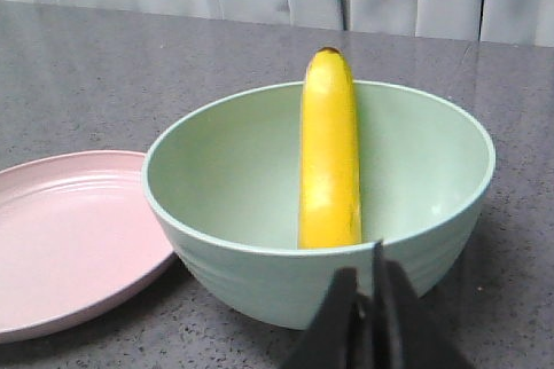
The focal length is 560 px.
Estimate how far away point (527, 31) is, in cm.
76.7
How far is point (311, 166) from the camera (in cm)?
36.2
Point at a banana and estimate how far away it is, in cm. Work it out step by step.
Pixel: (330, 158)
Edges: (301, 147), (358, 147)
Size in pixels = 358 - 301 = 57 px
Physical size ≈ 3.8 cm
Depth = focal length · physical size / size in pixels = 560 · 3.8 / 57 = 37.3 cm
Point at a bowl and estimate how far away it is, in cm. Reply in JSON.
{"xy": [220, 170], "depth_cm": 38.6}
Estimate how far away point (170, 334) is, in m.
0.34
